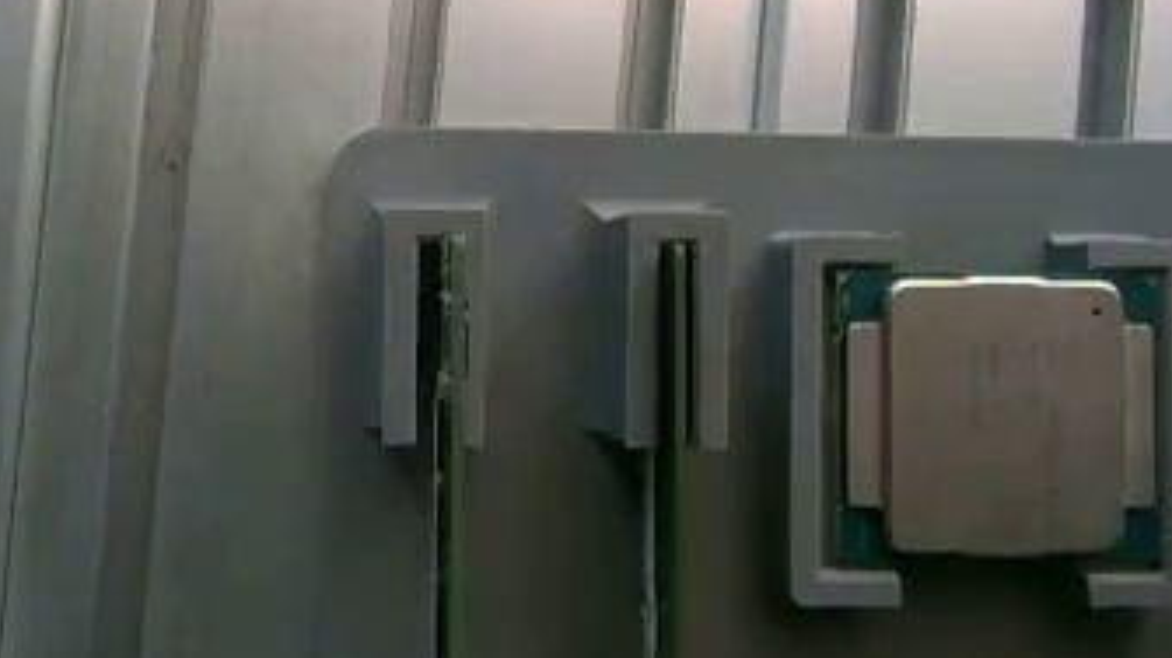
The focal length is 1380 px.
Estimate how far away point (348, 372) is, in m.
0.23
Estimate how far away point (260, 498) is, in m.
0.23
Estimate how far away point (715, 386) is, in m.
0.20
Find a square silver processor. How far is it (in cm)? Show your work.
Position in the image: (1005, 369)
Opposite edges: (1007, 278), (1007, 554)
Size in the image = 554 − 278 = 276 px
Physical size ≈ 4.3 cm
Depth = focal length × physical size / size in the image = 1380 × 4.3 / 276 = 21.5 cm
